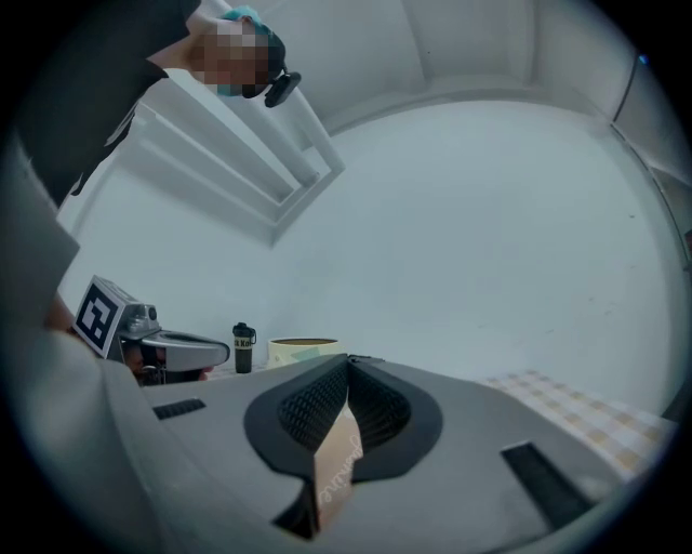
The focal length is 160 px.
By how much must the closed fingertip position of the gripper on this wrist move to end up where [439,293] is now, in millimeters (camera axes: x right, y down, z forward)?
(342, 20, 436)

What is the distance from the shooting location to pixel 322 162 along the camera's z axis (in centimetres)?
104.7

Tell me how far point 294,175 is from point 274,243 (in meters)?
0.47

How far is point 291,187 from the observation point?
107.3 centimetres

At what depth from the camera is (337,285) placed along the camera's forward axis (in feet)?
2.37

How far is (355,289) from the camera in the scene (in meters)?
0.68

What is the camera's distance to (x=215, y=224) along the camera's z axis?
674mm

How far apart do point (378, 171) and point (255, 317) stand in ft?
3.46

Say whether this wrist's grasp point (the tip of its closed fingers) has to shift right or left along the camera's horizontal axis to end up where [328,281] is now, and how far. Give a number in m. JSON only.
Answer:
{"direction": "left", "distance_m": 0.081}

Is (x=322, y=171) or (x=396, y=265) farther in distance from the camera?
(x=322, y=171)

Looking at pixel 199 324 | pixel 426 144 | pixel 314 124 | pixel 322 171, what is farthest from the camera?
pixel 322 171

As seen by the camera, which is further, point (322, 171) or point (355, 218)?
point (322, 171)

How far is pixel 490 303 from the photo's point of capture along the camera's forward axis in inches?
18.02

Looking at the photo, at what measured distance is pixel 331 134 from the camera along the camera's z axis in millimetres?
1146

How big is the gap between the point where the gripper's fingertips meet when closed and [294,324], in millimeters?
728

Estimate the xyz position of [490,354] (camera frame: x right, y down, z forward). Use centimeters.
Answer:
(48.6, 27.4, 41.3)

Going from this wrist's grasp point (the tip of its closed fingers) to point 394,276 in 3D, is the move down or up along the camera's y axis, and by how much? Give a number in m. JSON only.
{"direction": "up", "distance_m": 0.042}

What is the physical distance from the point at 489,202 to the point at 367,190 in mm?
586

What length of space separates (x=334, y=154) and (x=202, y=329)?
3.689 feet

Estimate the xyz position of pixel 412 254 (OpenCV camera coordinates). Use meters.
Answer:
(0.261, -0.075, 0.622)

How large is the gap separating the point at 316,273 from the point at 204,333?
58.7 cm

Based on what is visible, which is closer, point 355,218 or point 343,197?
point 355,218

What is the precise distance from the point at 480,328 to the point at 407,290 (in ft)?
0.98

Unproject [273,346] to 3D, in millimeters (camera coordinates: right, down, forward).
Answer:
(-158, 156, 313)

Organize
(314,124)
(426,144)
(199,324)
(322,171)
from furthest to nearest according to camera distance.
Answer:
(322,171) → (426,144) → (314,124) → (199,324)

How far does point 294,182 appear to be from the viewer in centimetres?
108.2

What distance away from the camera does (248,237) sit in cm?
85.0
